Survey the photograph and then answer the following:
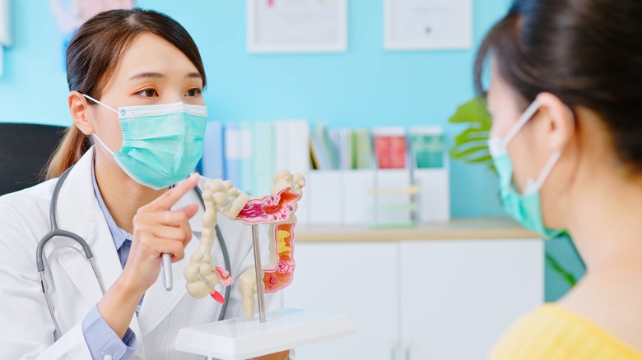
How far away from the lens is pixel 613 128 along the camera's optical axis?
762 millimetres

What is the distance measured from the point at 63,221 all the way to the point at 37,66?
1.58 m

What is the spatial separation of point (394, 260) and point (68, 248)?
1.17m

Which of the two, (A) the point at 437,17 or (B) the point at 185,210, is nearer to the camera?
(B) the point at 185,210

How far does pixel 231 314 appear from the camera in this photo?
140cm

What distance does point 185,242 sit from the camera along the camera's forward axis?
1.08 m

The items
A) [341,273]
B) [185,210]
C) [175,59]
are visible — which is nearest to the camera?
[185,210]

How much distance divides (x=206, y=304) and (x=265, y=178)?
45.5 inches

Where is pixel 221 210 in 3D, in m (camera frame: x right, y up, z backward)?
(-0.15, -0.05, -1.06)

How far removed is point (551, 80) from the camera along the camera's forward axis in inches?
30.1

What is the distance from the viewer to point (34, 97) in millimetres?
2686

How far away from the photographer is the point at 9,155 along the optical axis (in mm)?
1525

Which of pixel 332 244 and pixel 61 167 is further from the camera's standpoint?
pixel 332 244

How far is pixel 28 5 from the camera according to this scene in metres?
2.67

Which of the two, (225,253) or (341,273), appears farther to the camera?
(341,273)

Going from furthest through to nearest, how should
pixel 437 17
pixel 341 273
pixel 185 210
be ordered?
1. pixel 437 17
2. pixel 341 273
3. pixel 185 210

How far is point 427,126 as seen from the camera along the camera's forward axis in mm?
2625

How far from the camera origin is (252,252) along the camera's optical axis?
1.41 metres

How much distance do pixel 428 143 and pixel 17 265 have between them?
164cm

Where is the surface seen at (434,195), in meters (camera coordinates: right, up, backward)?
(0.41, -0.05, -2.50)

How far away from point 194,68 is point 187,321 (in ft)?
1.59

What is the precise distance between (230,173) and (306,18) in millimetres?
674

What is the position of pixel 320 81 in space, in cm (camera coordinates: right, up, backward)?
(0, 38, -271)
